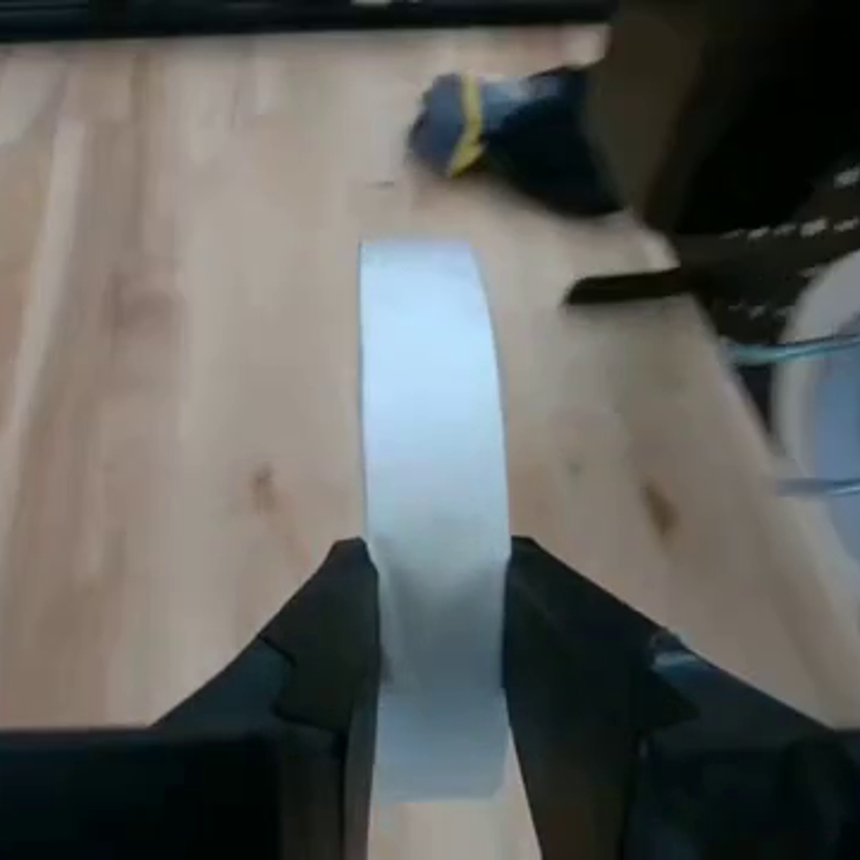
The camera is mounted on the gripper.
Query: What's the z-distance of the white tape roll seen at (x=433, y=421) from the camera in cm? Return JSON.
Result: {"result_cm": 10}
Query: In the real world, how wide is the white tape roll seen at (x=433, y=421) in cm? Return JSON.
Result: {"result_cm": 2}
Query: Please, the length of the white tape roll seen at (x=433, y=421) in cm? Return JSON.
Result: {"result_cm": 8}
